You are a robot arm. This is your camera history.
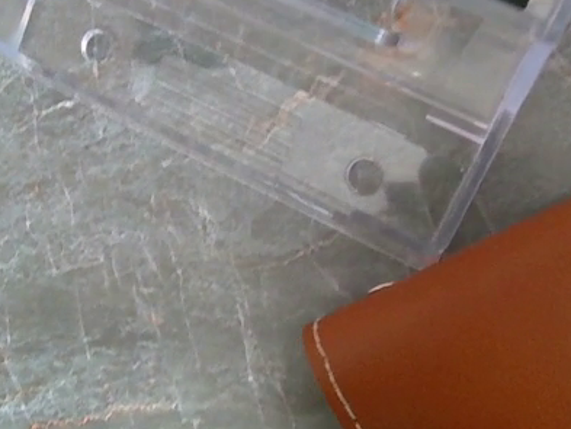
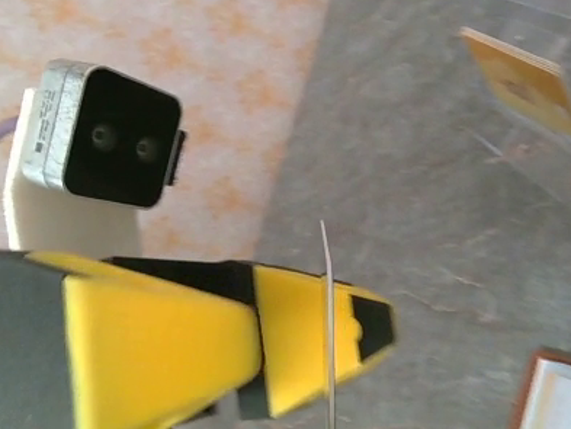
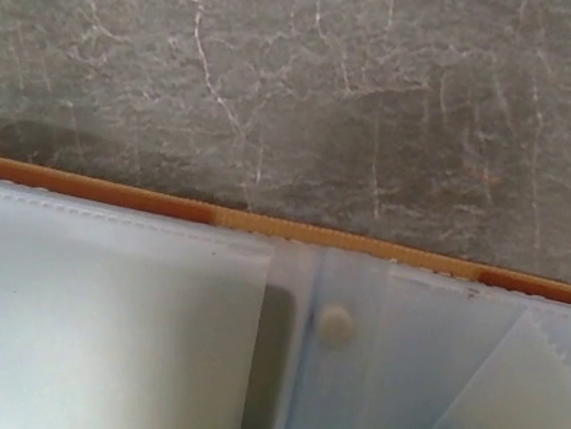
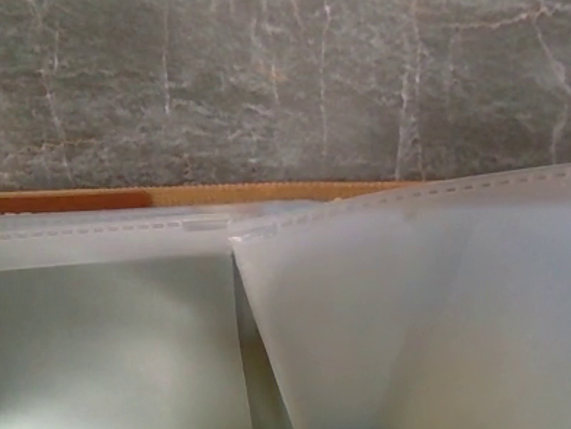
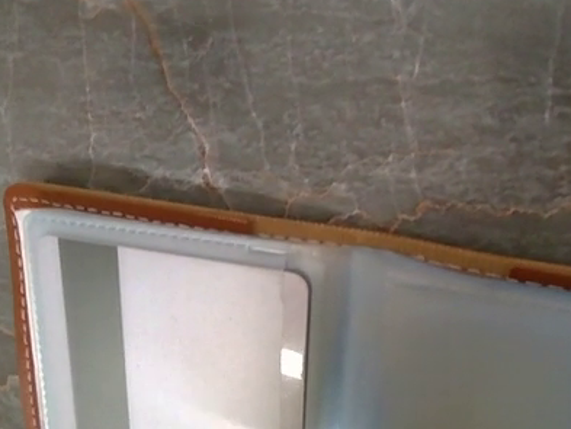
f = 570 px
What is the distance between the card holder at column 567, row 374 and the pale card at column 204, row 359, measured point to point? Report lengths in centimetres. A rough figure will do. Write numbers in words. six centimetres
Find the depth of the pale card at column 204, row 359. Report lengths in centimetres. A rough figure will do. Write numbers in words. ten centimetres
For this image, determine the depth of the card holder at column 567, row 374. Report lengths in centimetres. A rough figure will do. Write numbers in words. eight centimetres
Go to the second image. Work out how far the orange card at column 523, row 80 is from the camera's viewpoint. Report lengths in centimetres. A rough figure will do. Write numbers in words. twenty-seven centimetres
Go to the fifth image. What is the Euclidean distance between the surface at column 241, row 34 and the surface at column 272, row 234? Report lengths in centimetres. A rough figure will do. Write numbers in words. three centimetres
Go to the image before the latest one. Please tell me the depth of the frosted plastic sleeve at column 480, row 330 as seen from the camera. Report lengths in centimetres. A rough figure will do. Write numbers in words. eight centimetres
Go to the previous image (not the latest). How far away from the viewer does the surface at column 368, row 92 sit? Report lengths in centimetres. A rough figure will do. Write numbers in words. eight centimetres
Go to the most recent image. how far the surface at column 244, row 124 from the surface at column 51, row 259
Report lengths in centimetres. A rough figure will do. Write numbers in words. five centimetres
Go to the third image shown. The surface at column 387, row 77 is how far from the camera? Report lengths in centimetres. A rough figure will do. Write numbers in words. nine centimetres
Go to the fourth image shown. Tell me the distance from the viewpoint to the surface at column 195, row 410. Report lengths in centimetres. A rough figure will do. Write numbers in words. nine centimetres
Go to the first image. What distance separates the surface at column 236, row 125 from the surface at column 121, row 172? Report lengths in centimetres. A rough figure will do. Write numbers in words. three centimetres
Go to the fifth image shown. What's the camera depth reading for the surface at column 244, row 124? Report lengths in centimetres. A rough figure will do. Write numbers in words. ten centimetres
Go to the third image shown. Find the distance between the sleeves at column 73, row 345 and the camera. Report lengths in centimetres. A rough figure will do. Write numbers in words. ten centimetres
